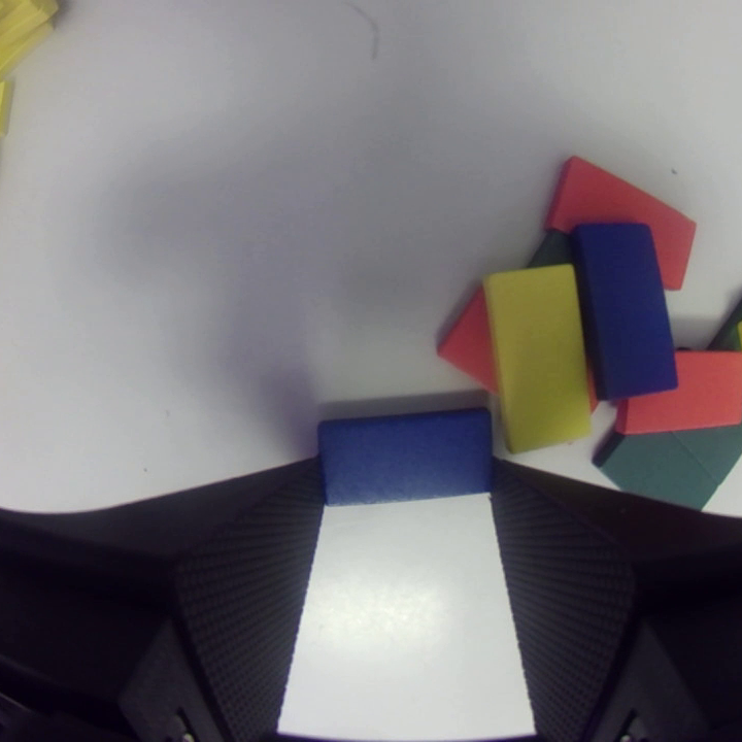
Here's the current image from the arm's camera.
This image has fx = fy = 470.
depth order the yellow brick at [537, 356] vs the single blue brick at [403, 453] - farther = single blue brick
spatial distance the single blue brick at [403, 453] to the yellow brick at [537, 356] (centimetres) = 5.3
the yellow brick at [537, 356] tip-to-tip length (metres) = 0.042
